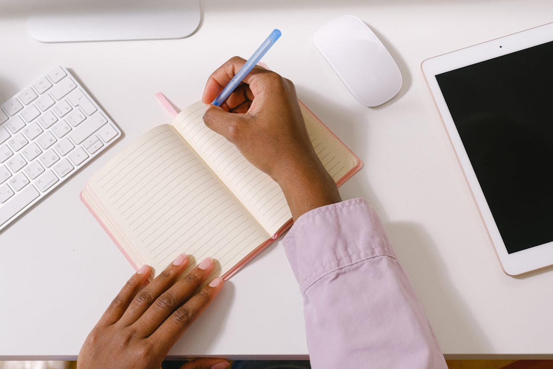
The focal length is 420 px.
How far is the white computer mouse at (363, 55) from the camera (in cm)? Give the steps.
Opposite edges: (331, 21), (390, 99)
Actual size ≈ 15.3 cm
Size in the image = √((390 − 331)² + (99 − 21)²) = 98 px
Depth = focal length × actual size / size in the image = 420 × 15.3 / 98 = 65.6 cm
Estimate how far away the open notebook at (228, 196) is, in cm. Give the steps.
Opposite edges: (124, 257), (306, 106)
Actual size ≈ 32.9 cm
Size in the image = √((306 − 124)² + (257 − 106)²) = 236 px
Depth = focal length × actual size / size in the image = 420 × 32.9 / 236 = 58.6 cm
